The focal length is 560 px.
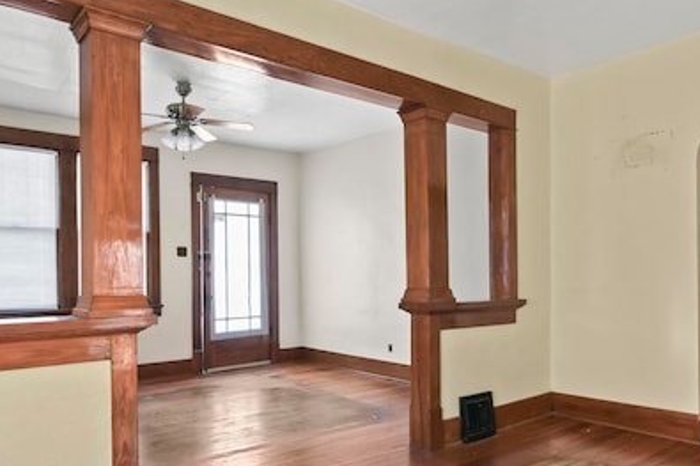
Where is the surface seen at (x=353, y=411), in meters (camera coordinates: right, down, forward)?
(0.03, 1.56, 4.71)

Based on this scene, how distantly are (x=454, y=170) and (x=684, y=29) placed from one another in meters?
2.39

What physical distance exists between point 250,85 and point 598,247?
317cm

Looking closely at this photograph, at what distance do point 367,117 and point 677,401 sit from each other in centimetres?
388

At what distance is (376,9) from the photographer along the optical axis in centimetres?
352

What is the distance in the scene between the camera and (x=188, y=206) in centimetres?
678

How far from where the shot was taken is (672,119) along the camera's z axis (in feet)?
13.1

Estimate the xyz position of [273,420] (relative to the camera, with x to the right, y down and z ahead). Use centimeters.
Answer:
(-62, 155, 447)

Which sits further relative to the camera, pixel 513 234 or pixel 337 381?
pixel 337 381

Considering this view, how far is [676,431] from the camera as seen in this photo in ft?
12.4

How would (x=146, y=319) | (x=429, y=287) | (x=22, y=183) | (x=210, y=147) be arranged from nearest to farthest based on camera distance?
(x=146, y=319)
(x=429, y=287)
(x=22, y=183)
(x=210, y=147)

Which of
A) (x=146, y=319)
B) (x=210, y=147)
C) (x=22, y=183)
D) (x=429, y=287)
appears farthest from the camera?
(x=210, y=147)

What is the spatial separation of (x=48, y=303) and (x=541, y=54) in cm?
519

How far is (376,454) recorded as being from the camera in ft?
11.7

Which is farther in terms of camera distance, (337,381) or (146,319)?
(337,381)

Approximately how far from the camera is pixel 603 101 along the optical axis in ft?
14.5

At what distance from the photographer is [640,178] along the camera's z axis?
4156mm

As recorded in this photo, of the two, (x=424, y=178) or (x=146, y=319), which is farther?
(x=424, y=178)

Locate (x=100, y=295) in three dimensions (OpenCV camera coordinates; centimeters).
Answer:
(-107, 27, 241)

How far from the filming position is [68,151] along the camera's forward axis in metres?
5.92

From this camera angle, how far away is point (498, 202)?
4.38 meters

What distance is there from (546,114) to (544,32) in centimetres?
99

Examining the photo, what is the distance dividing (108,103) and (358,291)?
467cm
